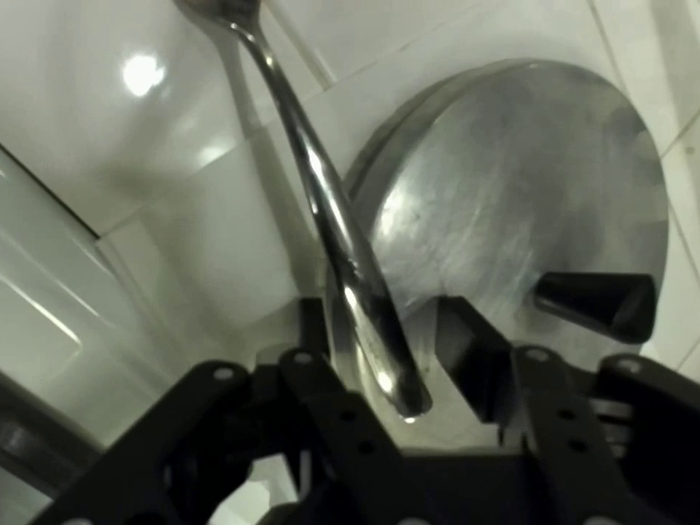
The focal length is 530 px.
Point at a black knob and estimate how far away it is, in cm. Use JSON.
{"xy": [599, 303], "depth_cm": 16.9}
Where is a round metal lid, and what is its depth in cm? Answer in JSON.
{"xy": [496, 181], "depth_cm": 17.2}
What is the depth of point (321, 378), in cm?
11.8
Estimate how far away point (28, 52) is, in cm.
12.9
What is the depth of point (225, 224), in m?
0.16
